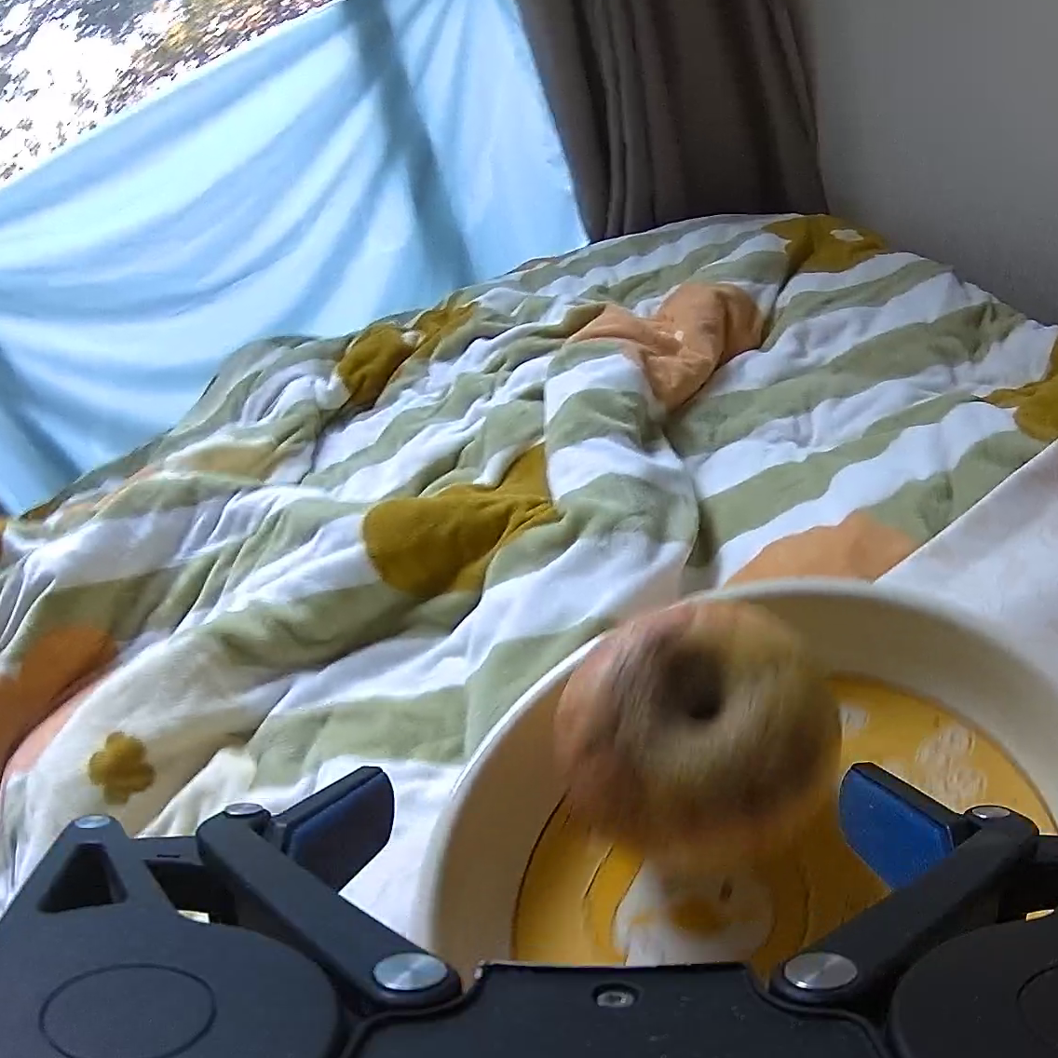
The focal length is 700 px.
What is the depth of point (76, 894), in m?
0.069
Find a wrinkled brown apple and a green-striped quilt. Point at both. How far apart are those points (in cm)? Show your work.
Wrinkled brown apple: pixel (695, 726), depth: about 15.5 cm
Green-striped quilt: pixel (384, 524), depth: about 55.6 cm
Difference across the image: about 23.4 cm
Depth difference = 55.6 - 15.5 = 40.1 cm
Total distance = sqrt(difference across the image^2 + depth difference^2) = sqrt(23.4^2 + 40.1^2) = 46.4 cm
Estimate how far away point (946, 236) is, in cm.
87.0
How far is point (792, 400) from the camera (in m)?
0.656
